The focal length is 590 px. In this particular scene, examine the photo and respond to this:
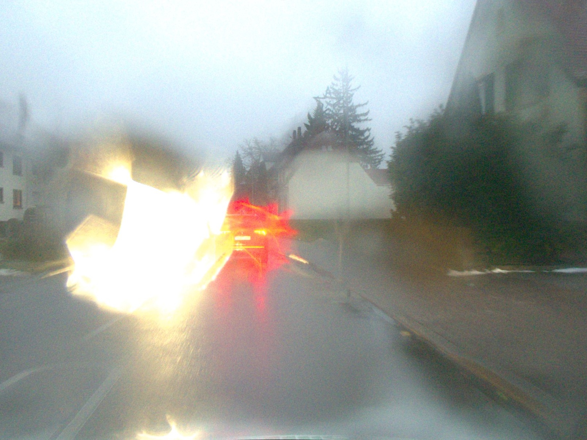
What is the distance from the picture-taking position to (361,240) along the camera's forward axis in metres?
23.8

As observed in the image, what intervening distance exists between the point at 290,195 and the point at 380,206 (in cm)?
960

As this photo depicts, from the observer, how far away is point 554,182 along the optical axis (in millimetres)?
14353

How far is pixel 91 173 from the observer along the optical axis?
105 ft

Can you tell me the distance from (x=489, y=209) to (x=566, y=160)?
2.24 meters

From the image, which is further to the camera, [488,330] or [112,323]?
[112,323]

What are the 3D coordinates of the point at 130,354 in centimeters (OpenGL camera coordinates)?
(-189, -149, -686)

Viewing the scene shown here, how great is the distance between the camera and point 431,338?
7635 millimetres

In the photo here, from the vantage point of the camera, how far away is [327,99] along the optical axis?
82.1 feet

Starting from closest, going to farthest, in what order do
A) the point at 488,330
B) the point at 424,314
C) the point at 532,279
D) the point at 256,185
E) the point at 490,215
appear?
the point at 488,330, the point at 424,314, the point at 532,279, the point at 490,215, the point at 256,185

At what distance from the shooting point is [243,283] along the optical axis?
1909 cm

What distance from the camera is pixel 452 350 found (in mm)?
6884

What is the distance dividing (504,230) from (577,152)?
492 cm

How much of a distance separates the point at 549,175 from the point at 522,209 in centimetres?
99

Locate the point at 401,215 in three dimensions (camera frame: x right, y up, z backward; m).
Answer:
(3.66, 0.14, -20.27)

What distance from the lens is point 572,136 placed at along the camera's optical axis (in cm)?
1748

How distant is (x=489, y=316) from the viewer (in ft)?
29.0

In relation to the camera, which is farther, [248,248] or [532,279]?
[248,248]

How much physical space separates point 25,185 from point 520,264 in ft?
156

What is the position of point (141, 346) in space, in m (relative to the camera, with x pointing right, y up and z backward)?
(-1.89, -1.49, -7.31)

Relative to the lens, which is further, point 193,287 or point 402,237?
point 402,237

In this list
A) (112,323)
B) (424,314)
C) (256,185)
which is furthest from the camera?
(256,185)

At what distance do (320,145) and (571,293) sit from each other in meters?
53.8
